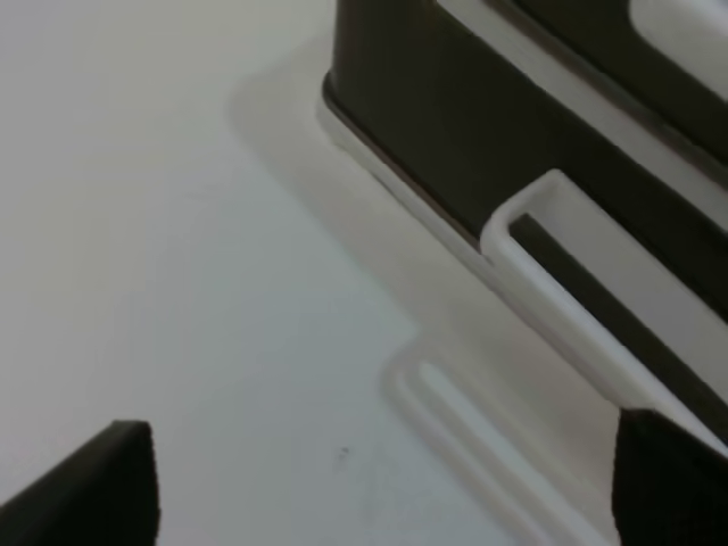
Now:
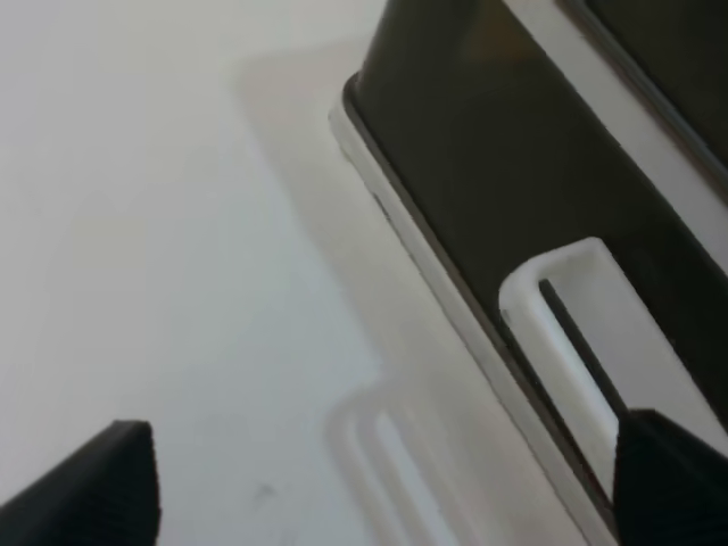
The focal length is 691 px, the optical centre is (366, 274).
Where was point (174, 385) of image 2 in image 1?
[246, 386]
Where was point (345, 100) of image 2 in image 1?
[325, 98]
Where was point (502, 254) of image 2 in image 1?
[489, 199]
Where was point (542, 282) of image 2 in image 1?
[518, 221]
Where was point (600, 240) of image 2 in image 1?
[559, 170]
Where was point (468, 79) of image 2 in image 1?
[412, 59]
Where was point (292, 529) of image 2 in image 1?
[372, 476]
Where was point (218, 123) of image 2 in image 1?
[223, 154]
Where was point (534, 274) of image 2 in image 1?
[503, 220]
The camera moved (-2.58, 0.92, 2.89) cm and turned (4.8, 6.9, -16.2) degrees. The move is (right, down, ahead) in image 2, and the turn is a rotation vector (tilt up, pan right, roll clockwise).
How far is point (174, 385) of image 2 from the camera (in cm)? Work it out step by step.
Same point in image 1: (246, 386)
Lens distortion: small
Without the rotation = (246, 386) rotated by (-4.8, -6.9, 16.2) degrees = (120, 398)
Shift in x = 120 − 174 = -54 px
Pixels from centre = 120 − 366 = -246 px
Depth = (focal length × move right − pixels from centre × move ahead) / shift = (691 × (-2.58) − (-246) × 2.89) / (-54) = (-1782.78 − (-710.94)) / (-54) = -1071.84 / (-54) = 19.8 cm
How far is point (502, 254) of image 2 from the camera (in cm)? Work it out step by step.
Same point in image 1: (489, 199)
Lens distortion: small
Without the rotation = (489, 199) rotated by (-4.8, -6.9, 16.2) degrees = (413, 282)
Shift in x = 413 − 502 = -89 px
Pixels from centre = 413 − 366 = 47 px
Depth = (focal length × move right − pixels from centre × move ahead) / shift = (691 × (-2.58) − 47 × 2.89) / (-89) = (-1782.78 − 135.83) / (-89) = -1918.61 / (-89) = 21.6 cm
